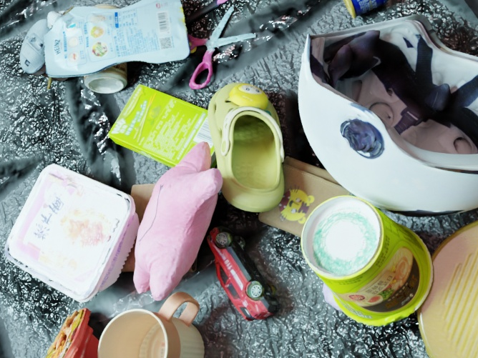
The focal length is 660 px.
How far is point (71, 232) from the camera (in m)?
0.801
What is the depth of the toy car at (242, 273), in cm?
75.8
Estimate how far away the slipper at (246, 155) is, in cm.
76.6
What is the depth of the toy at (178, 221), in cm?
75.7
